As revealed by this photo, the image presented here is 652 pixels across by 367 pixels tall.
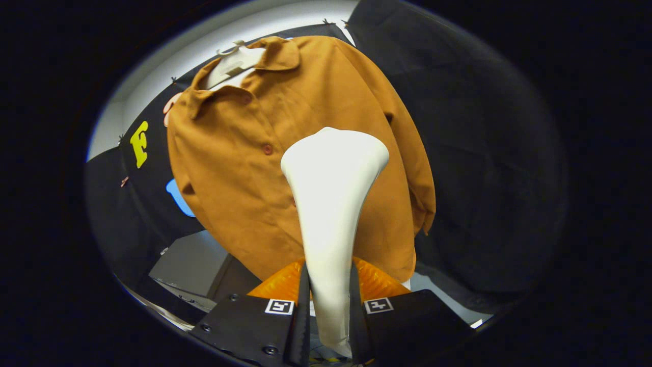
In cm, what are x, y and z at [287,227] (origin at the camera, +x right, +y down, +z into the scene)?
(-7.1, 7.0, 26.3)

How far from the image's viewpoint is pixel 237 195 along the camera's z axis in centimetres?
24.8

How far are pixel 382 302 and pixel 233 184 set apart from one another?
267 mm

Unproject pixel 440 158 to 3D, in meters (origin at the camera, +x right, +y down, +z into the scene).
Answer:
(0.501, -0.167, 0.624)

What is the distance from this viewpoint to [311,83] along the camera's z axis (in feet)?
0.61

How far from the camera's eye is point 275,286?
9.0 centimetres

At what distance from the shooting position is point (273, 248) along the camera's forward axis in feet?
0.91

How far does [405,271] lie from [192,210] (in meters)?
0.45

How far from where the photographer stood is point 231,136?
0.21m

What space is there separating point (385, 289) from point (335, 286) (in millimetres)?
40

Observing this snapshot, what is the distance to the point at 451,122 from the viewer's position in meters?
0.49

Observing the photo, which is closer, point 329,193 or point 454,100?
point 329,193

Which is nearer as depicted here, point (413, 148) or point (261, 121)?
point (261, 121)

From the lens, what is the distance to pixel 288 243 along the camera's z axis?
27.5 cm

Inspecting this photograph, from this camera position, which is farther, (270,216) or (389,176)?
(270,216)

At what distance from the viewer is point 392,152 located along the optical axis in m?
0.21

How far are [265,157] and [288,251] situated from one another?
192mm

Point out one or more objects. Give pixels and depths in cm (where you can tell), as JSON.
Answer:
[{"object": "white ceiling strip", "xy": [168, 61]}, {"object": "pale hanger", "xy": [235, 60]}, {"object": "mustard-brown buttoned shirt", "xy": [244, 168], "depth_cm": 23.2}, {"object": "white garment steamer", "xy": [331, 204], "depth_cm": 12.2}]
